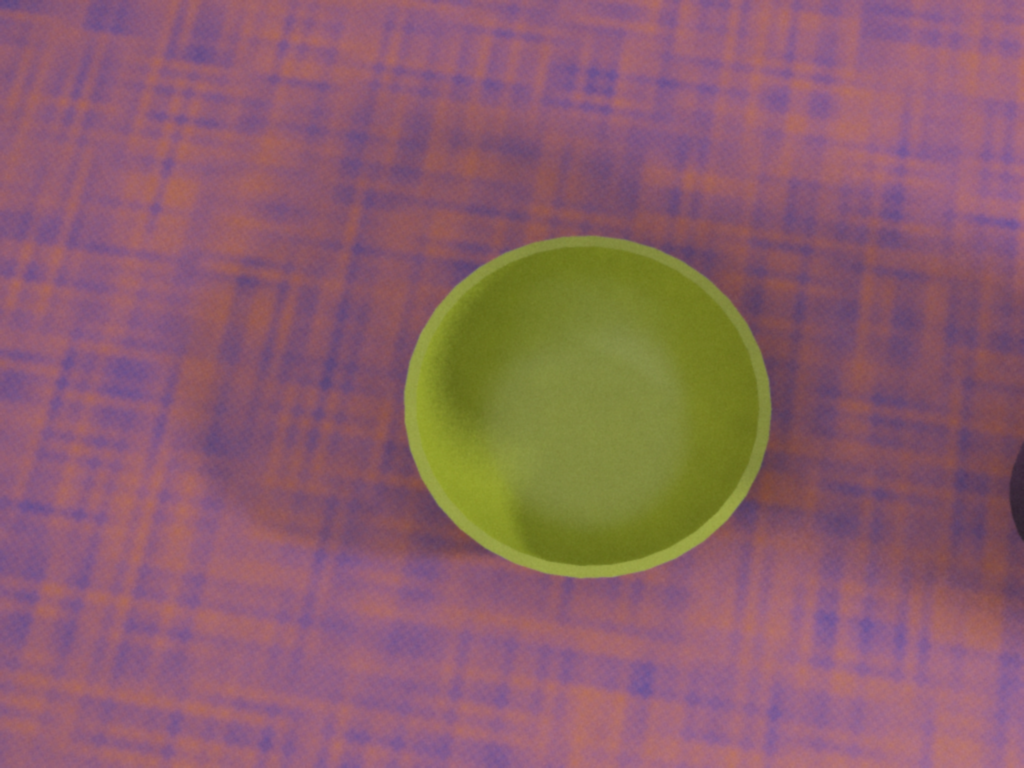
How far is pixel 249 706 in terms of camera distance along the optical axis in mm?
427

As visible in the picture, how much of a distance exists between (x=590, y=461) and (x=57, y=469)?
5.67 inches

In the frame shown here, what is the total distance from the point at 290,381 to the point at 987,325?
0.194m

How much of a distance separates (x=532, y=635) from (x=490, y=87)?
0.165 m

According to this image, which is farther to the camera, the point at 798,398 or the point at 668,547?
the point at 798,398

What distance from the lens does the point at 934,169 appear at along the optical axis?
1.582 ft

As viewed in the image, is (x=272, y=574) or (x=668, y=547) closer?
(x=668, y=547)

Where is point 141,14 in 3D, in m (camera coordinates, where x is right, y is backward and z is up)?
(-0.112, -0.505, 0.112)

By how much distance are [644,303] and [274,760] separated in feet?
0.504

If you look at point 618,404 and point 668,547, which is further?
point 618,404

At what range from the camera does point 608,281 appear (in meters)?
0.449

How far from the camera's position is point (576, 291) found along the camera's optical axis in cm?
45.1

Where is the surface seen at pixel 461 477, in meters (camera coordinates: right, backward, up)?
(-0.013, -0.434, -0.024)

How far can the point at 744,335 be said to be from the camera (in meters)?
0.430

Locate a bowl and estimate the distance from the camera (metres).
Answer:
(587, 406), 0.452 metres

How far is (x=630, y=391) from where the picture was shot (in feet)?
1.487

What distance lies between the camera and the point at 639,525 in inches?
17.15

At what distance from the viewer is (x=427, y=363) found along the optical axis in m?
0.432
